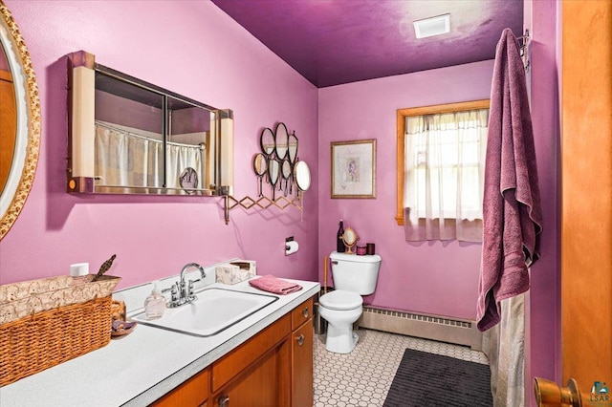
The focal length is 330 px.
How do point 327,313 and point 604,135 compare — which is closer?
point 604,135

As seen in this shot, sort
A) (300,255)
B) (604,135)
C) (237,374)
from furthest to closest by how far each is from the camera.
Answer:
(300,255)
(237,374)
(604,135)

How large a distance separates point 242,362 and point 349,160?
8.03 feet

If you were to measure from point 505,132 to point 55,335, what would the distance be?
5.04 ft

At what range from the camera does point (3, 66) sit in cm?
106

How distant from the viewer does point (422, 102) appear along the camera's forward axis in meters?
3.12

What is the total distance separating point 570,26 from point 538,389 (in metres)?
0.61

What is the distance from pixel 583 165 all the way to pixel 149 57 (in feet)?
5.73

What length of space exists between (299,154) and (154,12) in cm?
171

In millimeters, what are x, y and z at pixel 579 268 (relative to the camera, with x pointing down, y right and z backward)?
(100, 415, -509)

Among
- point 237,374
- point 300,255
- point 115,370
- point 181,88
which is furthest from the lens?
point 300,255

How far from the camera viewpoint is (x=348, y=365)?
2.62 m

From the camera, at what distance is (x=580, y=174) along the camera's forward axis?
507 mm

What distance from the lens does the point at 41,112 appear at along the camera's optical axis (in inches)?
46.8

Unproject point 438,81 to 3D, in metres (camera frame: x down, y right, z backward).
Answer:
(-1.12, 1.21, -3.06)

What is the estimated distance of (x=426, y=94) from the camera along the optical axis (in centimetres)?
311

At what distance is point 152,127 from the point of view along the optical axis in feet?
5.25

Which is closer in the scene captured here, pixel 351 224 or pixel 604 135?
pixel 604 135

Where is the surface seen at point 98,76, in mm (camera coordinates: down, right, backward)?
(-512, -836, -1352)

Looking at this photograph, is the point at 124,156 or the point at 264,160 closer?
the point at 124,156

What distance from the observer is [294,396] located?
1.72 m

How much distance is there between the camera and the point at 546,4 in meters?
1.15

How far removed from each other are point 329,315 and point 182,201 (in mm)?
1556
